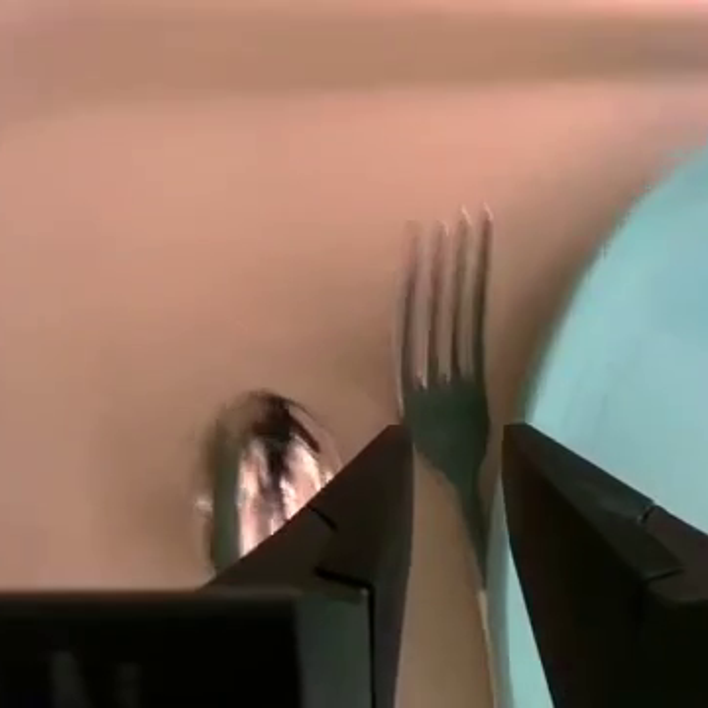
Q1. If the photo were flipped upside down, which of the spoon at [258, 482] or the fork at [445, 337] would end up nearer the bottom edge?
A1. the fork

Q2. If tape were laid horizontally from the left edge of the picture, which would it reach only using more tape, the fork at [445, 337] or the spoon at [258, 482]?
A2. the fork

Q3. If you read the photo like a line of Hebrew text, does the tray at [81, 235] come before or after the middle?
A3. after

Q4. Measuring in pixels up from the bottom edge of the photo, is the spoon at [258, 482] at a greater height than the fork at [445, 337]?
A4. no

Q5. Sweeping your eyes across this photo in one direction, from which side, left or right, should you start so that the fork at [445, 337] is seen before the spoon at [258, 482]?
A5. right

